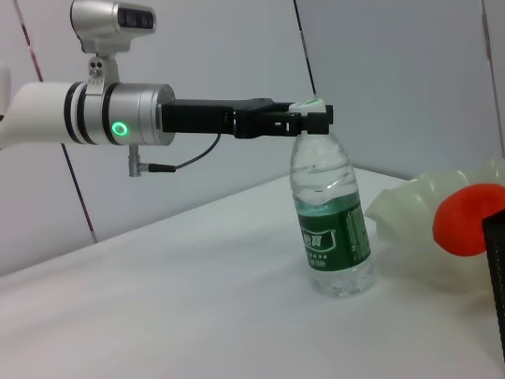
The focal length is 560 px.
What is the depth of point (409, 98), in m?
0.754
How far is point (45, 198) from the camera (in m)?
0.814
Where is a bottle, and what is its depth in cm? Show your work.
Pixel: (323, 175)
Edge pixels: (313, 135), (347, 295)
Size in pixels = √((347 - 313)² + (295 - 135)²) = 164 px
Real size ≈ 15.2 cm
Depth = focal length × real size / size in pixels = 560 × 15.2 / 164 = 51.9 cm
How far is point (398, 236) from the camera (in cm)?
53.1
